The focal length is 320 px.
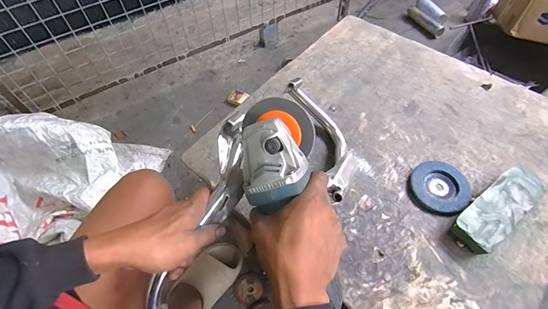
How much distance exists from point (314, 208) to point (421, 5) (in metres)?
1.676

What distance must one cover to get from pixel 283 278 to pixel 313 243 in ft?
0.149

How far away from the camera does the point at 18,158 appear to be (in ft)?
2.773

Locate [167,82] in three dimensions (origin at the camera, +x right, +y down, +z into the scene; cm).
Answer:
(-46.3, -31.2, 139.9)

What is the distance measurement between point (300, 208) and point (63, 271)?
228 mm

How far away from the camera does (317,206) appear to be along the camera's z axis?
1.108 feet

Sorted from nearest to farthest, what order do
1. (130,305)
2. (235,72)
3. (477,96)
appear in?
(130,305) → (477,96) → (235,72)

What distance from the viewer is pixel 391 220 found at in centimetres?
53.6

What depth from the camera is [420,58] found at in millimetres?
769

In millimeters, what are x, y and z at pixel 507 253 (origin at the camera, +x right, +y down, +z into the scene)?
(365, 154, 502)

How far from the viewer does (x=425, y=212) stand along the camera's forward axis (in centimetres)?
54.1

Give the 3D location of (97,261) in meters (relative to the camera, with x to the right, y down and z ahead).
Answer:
(-0.165, 0.100, 0.301)

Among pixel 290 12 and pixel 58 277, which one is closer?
pixel 58 277

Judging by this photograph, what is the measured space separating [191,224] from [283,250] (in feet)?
0.346

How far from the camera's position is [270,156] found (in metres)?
0.354

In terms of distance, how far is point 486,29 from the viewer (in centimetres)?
131.6

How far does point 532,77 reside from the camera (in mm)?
1265

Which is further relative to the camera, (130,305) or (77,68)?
(77,68)

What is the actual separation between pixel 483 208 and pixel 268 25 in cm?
117.6

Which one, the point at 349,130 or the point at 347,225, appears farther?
the point at 349,130

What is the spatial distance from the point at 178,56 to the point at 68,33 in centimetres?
37.3

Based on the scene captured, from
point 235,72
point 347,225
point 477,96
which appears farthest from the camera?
point 235,72

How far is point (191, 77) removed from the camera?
1.411 meters
